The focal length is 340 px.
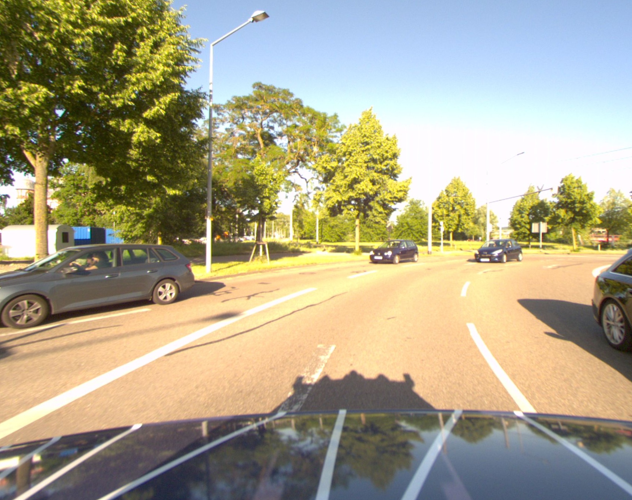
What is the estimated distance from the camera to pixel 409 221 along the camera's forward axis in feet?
223

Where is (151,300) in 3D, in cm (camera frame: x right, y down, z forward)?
(-361, 112, 801)

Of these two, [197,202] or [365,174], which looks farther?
[365,174]

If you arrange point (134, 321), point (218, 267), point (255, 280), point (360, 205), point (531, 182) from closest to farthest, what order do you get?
point (134, 321), point (255, 280), point (218, 267), point (360, 205), point (531, 182)

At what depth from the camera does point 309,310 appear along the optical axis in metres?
8.00

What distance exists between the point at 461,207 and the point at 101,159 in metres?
41.8

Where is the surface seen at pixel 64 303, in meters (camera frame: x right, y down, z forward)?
(-4.60, 0.98, 6.76)

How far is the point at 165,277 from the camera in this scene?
826 cm

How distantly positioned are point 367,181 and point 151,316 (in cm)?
2182

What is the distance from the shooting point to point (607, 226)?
45192 millimetres

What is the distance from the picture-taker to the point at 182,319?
7.38 meters

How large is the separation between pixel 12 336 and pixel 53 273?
1.22 meters

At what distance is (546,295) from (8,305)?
38.3 ft

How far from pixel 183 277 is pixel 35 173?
760 cm

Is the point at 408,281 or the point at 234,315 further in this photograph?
the point at 408,281

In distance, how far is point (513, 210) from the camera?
153 ft

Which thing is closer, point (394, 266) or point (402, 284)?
point (402, 284)

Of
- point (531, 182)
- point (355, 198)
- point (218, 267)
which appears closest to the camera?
point (218, 267)

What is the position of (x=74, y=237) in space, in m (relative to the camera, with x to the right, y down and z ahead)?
(-19.12, -1.02, 29.04)

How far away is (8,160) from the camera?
12.1 m

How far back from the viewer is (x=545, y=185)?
27955 mm

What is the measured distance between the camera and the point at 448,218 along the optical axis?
4475cm

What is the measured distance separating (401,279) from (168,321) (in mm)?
8401
